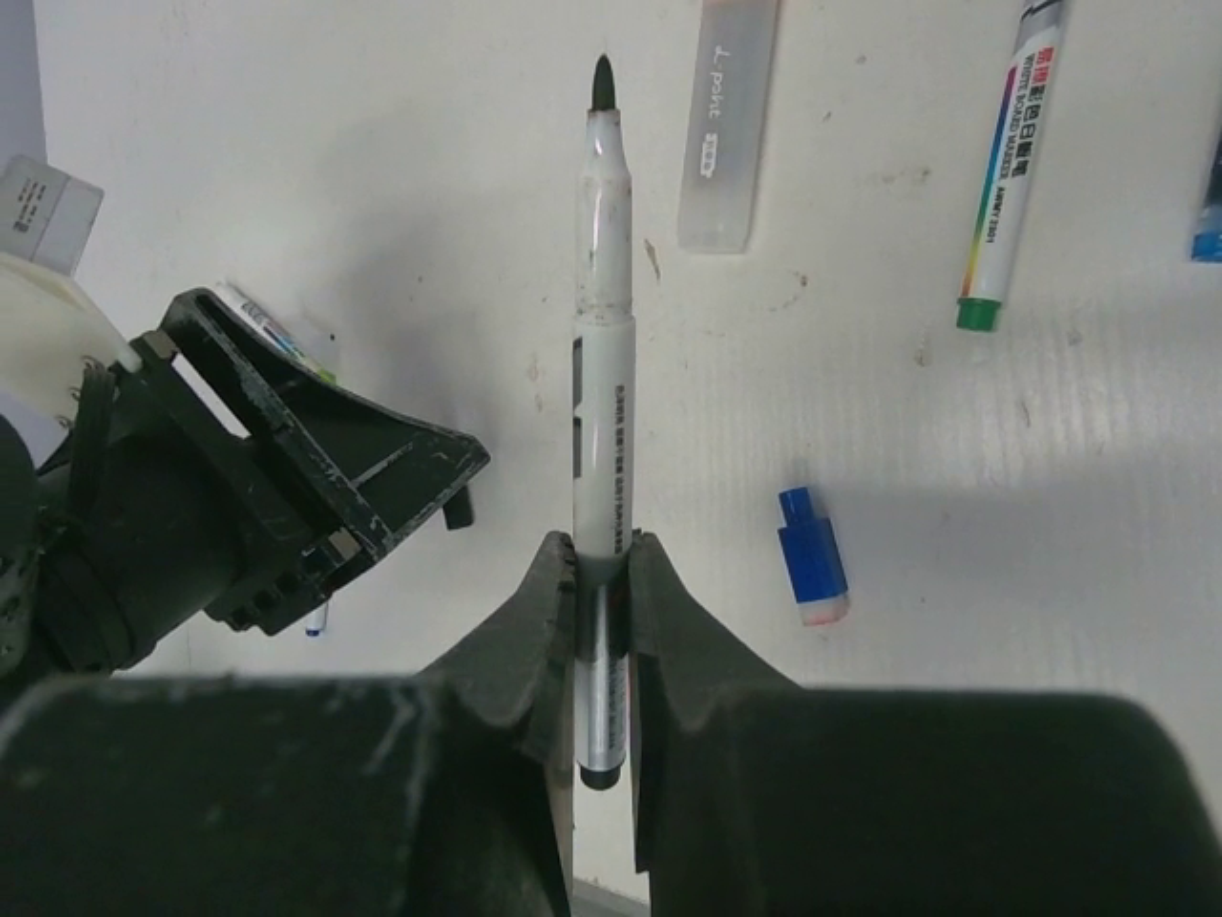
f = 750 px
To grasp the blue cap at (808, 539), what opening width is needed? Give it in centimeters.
1.4 cm

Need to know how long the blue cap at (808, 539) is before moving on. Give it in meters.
0.033 m

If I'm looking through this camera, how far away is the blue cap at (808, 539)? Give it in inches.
8.5 in

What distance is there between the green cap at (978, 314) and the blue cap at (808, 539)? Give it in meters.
0.075 m

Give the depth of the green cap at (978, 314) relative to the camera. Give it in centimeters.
18.8 cm

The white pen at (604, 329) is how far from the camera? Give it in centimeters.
11.2 cm

